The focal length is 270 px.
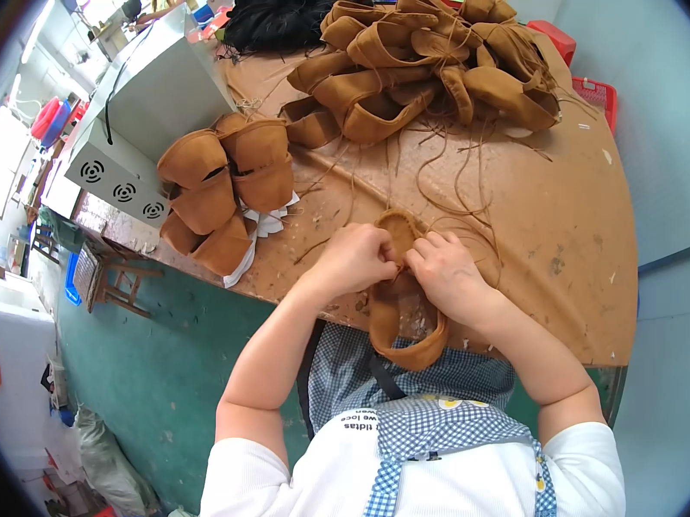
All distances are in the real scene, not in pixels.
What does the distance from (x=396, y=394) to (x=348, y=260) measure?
24.2 centimetres

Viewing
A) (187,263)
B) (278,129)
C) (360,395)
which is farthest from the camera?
(187,263)

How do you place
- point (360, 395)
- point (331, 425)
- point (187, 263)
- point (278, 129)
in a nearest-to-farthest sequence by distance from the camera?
point (331, 425) → point (278, 129) → point (360, 395) → point (187, 263)

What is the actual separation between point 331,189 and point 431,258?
21.7 centimetres

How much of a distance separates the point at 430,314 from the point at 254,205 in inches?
12.10

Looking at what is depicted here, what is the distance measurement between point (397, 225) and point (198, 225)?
0.956 feet

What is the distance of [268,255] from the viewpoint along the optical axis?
1.419ft

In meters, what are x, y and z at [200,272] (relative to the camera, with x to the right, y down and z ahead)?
(-0.272, 0.025, 0.444)

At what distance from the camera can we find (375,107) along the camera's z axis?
1.513 ft

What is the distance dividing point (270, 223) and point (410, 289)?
24.6 cm

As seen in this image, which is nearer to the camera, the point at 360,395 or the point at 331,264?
the point at 331,264

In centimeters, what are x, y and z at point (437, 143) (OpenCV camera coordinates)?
(16.6, -21.2, 43.1)

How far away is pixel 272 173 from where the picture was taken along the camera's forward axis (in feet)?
1.170

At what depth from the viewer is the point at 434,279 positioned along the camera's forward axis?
29.1 cm

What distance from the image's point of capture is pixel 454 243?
1.037ft

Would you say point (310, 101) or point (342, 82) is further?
point (310, 101)

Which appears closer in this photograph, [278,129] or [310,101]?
[278,129]

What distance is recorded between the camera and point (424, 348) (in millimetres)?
296

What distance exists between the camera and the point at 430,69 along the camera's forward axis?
38.0 cm

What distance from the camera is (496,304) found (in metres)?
0.271

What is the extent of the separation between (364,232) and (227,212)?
0.669 ft

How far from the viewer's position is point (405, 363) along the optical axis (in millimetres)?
302

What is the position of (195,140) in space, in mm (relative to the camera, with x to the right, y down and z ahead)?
(-197, -153, 282)
